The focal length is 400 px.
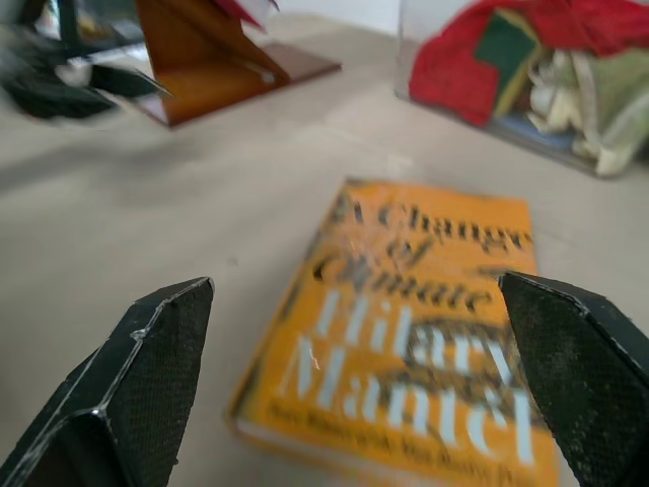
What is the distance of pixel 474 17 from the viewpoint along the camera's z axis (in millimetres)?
421

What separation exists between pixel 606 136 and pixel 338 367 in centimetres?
35.4

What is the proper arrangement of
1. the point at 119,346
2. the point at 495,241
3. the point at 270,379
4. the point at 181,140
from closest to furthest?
the point at 119,346, the point at 270,379, the point at 495,241, the point at 181,140

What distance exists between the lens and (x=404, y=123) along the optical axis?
0.484 meters

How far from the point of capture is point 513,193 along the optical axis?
38.0 centimetres

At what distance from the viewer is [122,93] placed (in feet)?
1.211

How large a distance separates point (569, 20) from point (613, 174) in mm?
152

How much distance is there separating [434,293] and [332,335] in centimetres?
7.2

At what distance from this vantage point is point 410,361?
21.9cm

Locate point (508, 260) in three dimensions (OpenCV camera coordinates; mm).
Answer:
(131, 11, 274)

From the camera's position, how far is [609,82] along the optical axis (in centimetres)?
36.4

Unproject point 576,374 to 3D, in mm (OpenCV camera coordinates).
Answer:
(47, 24, 72)

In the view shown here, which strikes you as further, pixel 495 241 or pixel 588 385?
pixel 495 241

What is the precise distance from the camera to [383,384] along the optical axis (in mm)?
210

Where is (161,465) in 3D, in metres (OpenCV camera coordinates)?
(-0.028, 0.039, 0.069)

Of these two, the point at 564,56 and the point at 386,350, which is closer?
the point at 386,350

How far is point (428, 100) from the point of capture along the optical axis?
50.2cm

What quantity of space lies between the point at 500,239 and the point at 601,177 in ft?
0.652

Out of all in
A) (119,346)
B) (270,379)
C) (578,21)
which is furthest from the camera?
(578,21)

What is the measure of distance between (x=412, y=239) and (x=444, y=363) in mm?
101

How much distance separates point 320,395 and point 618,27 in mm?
398

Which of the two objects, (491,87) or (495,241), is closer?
(495,241)

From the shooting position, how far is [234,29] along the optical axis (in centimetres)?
47.8
